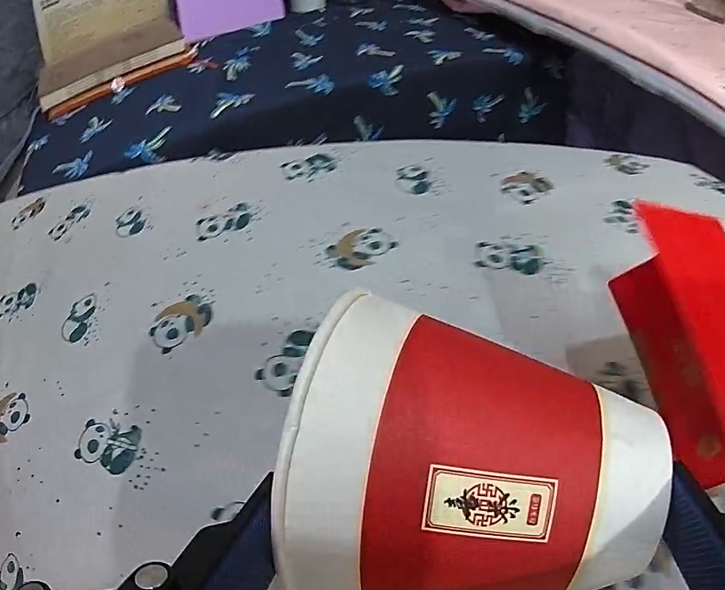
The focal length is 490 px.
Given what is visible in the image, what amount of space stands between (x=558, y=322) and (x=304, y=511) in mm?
171

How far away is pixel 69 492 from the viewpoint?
0.581 ft

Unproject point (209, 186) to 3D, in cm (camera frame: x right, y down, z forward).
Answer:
(-10.6, -7.4, 31.8)

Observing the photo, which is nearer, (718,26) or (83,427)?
(83,427)

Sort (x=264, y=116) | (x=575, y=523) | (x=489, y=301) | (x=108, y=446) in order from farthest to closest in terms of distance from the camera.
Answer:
(x=264, y=116) > (x=489, y=301) > (x=108, y=446) > (x=575, y=523)

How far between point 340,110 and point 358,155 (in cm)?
20.7

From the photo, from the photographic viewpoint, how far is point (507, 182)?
29.8 cm

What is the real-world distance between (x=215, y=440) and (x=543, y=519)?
0.478 feet

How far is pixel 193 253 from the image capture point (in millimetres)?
273

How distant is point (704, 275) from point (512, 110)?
0.580m

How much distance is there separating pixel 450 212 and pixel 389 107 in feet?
1.013

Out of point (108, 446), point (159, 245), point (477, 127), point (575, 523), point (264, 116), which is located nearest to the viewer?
point (575, 523)

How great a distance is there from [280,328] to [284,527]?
5.80 inches

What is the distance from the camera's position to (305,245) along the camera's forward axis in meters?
0.269

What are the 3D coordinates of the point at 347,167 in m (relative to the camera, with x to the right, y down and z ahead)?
(-0.012, -0.085, 0.320)

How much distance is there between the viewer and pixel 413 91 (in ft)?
1.767

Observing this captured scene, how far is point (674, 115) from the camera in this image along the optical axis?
50.5 cm

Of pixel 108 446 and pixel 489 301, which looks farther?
pixel 489 301

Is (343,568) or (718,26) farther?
(718,26)

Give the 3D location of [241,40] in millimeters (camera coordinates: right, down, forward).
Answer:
(-190, -359, 621)

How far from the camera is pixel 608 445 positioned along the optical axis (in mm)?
90

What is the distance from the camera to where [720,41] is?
1.829 ft

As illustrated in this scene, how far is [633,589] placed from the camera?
133 mm
